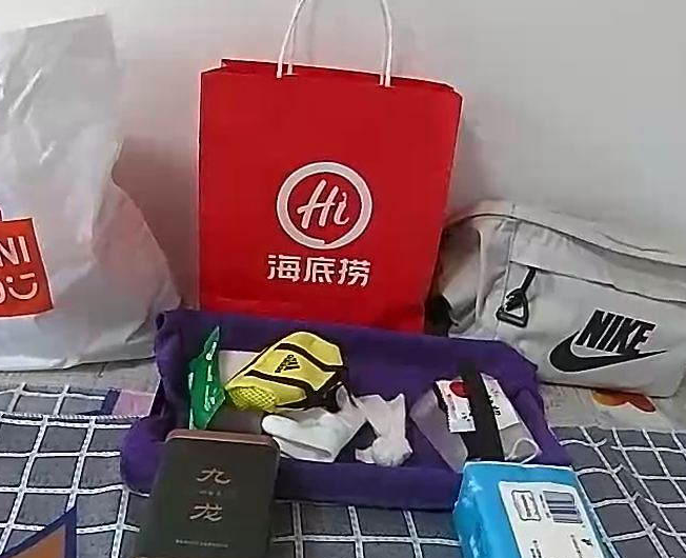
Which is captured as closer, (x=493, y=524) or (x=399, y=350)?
(x=493, y=524)

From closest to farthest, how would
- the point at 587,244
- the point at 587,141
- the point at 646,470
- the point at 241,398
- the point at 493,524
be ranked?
the point at 493,524 < the point at 241,398 < the point at 646,470 < the point at 587,244 < the point at 587,141

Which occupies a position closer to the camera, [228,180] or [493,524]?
[493,524]

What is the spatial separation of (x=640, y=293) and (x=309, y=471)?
419mm

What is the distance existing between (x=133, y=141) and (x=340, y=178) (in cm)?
23.9

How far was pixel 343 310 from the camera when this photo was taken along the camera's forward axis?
0.641 meters

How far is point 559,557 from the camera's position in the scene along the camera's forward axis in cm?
36.8

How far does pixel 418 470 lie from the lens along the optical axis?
1.509 feet

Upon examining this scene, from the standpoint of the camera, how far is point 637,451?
1.934 feet

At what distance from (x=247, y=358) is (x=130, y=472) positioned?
0.157 meters

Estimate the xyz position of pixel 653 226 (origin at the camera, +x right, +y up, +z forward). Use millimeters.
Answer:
(397, 90, 774)

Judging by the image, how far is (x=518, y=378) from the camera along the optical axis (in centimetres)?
60.2

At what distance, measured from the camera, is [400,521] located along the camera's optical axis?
455 mm

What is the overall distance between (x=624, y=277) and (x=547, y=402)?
0.160m

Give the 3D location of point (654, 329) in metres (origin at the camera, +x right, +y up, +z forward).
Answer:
(0.340, -0.036, 0.653)

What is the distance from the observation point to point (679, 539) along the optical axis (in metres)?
0.474

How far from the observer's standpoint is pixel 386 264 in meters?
0.625

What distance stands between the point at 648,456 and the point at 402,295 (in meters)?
0.296

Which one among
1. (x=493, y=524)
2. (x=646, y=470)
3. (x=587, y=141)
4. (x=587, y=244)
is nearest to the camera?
(x=493, y=524)

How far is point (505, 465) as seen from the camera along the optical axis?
0.441m

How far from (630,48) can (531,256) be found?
0.299m

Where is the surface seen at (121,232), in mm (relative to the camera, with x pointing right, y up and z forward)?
(-187, 47, 538)

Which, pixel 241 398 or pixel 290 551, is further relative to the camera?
pixel 241 398
